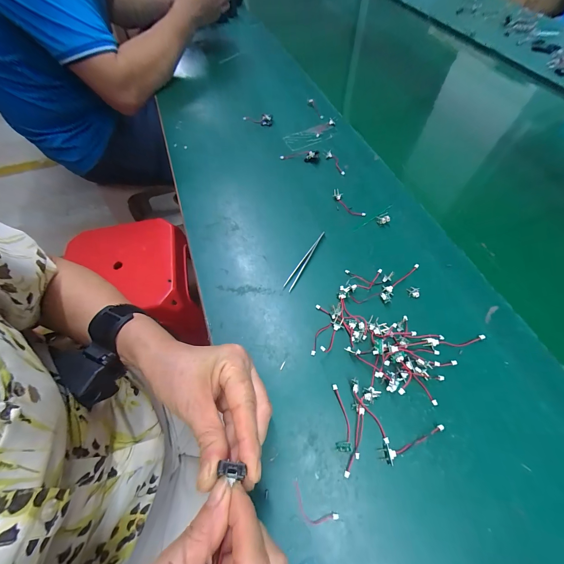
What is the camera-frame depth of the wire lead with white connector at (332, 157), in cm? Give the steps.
Edges: (326, 153), (345, 173)
Real span parallel to the image plane ≈ 4.7 cm
Span in the image = sqrt((345 - 326)^2 + (173 - 153)^2) = 28 px
Focal length ≈ 260 px
Depth = focal length * real span / span in the image = 260 * 4.7 / 28 = 43.6 cm
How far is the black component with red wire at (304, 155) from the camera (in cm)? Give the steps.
Edges: (279, 156), (319, 156)
Real span parallel to the image plane ≈ 6.8 cm
Span in the image = 319 - 279 = 40 px
Depth = focal length * real span / span in the image = 260 * 6.8 / 40 = 44.2 cm
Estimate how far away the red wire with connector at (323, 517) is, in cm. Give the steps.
Edges: (294, 483), (339, 518)
Real span parallel to the image plane ≈ 4.9 cm
Span in the image = sqrt((339 - 294)^2 + (518 - 483)^2) = 57 px
Depth = focal length * real span / span in the image = 260 * 4.9 / 57 = 22.4 cm
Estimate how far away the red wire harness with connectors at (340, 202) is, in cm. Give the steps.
Edges: (333, 190), (364, 217)
Real span parallel to the image plane ≈ 6.1 cm
Span in the image = sqrt((364 - 333)^2 + (217 - 190)^2) = 41 px
Depth = focal length * real span / span in the image = 260 * 6.1 / 41 = 38.7 cm
